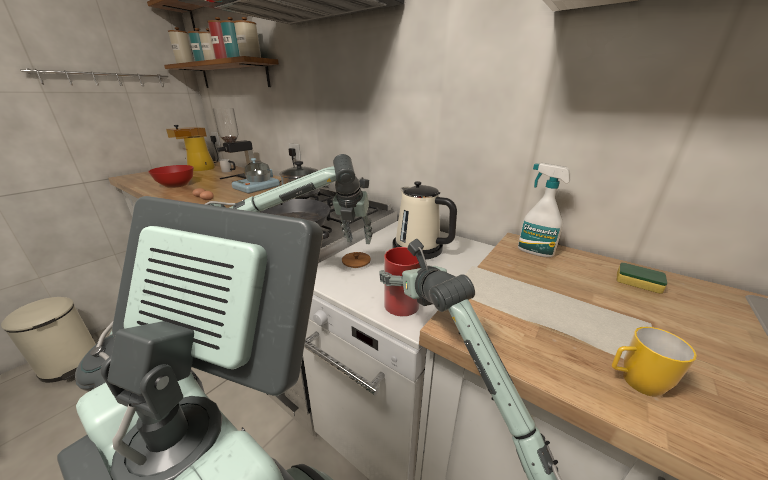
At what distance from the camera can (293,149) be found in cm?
158.7

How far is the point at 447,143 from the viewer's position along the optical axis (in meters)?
1.098

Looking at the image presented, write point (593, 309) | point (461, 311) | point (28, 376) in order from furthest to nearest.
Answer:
point (28, 376) > point (593, 309) > point (461, 311)

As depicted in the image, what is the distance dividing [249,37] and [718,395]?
1.871 metres

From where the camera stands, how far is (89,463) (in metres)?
0.312

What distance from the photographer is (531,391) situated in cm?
51.4

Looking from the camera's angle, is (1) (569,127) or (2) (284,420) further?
(2) (284,420)

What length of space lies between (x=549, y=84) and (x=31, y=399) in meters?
2.584

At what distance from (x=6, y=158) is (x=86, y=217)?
395 mm

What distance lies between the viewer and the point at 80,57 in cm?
152.6

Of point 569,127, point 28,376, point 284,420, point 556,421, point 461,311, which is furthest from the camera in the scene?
point 28,376

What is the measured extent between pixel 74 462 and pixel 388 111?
120.4 centimetres

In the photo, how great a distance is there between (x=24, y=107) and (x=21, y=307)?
97.7 centimetres

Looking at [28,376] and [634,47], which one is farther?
[28,376]

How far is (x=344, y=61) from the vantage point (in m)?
1.238

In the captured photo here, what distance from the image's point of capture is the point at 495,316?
66.6cm

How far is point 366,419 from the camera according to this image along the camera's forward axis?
3.063ft

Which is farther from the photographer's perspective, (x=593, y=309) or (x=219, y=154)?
(x=219, y=154)

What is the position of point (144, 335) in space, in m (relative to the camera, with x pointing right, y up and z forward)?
(-0.227, -0.091, 0.285)

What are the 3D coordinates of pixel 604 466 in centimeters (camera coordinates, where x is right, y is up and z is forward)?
(39.2, -40.3, 53.4)

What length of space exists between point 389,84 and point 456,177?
1.451 ft

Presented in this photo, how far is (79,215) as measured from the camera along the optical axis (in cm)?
167.8

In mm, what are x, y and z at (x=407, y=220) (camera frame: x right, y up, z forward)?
(77, 64, 986)
